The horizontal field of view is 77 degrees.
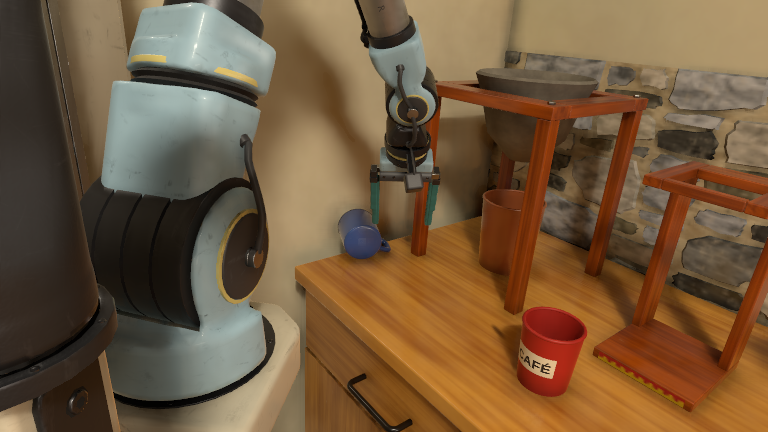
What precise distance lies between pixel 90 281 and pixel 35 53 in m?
0.052

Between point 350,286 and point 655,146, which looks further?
point 655,146

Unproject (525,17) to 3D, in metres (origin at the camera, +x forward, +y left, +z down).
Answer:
(1.106, -0.326, -0.457)

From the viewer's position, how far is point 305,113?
89.1 centimetres

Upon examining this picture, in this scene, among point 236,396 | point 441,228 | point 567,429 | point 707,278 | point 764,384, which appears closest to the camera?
point 236,396

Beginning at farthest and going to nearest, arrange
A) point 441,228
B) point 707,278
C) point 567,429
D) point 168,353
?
1. point 441,228
2. point 707,278
3. point 567,429
4. point 168,353

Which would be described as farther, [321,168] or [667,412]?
[321,168]

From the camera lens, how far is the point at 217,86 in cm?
34.5

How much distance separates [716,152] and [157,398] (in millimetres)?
938

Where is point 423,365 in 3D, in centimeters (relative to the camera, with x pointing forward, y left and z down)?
(68.0, -5.6, 21.2)

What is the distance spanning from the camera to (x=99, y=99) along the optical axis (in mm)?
508

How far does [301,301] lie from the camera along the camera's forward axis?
3.397ft

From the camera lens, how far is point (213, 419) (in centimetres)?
34.7

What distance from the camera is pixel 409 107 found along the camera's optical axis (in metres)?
0.626

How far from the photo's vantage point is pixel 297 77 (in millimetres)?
857

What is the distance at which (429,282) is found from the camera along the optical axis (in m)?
0.900

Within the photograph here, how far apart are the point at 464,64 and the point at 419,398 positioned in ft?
2.427

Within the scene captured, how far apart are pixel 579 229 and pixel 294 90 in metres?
0.694

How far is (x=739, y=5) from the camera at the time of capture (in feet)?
2.580

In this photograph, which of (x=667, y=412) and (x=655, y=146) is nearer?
(x=667, y=412)

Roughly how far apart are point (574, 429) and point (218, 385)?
44.3 cm

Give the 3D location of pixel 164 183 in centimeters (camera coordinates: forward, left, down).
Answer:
(33.3, 15.2, -2.3)

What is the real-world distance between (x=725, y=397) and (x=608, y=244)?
0.427m
